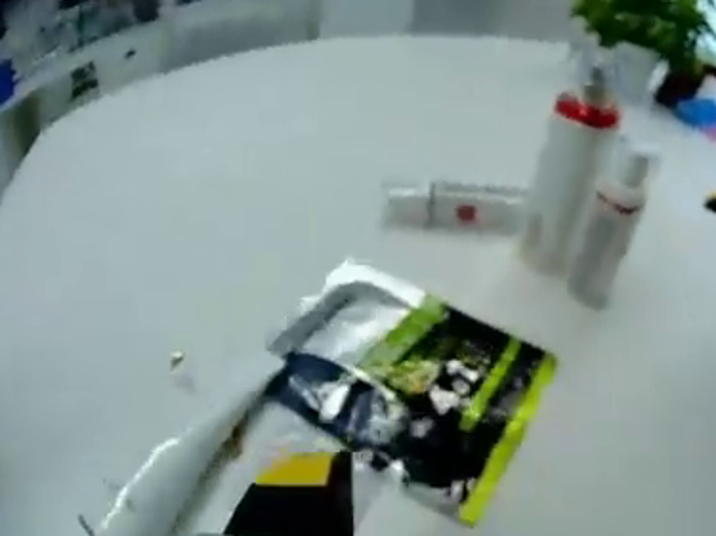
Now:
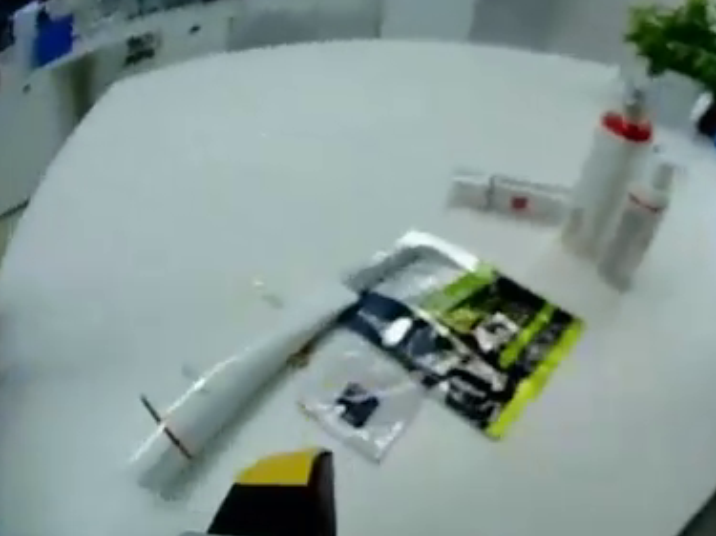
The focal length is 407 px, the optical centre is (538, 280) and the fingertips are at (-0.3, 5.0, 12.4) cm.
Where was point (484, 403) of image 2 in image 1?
[449, 485]
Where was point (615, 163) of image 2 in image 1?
[577, 156]
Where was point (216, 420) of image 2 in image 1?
[156, 532]
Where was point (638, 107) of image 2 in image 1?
[599, 89]
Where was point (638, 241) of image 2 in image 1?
[612, 249]
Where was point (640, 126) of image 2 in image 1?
[603, 111]
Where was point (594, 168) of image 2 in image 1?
[552, 165]
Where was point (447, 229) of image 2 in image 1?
[385, 257]
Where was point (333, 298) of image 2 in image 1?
[258, 367]
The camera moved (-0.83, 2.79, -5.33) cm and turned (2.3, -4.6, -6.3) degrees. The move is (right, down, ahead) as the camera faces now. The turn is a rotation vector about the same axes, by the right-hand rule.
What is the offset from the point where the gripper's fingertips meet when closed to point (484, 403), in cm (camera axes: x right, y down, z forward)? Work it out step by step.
Match in image 1: (449, 485)
Lens distortion: too large to triangulate
Depth ≈ 23.0 cm
Right of the camera ≈ -3.2 cm
Down from the camera ≈ 7.2 cm
From the fingertips = (right, down, depth) - fingertips = (-3.2, 7.2, 23.0) - (-0.3, 5.0, 12.4) = (-2.9, 2.2, 10.6) cm
Between the fingers? no
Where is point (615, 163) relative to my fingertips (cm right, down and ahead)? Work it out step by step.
Match in image 1: (577, 156)
Lens distortion: too large to triangulate
Depth ≈ 31.1 cm
Right of the camera ≈ 6.2 cm
Down from the camera ≈ -9.4 cm
From the fingertips = (right, down, depth) - fingertips = (6.2, -9.4, 31.1) - (-0.3, 5.0, 12.4) = (6.5, -14.4, 18.7) cm
Between the fingers? no
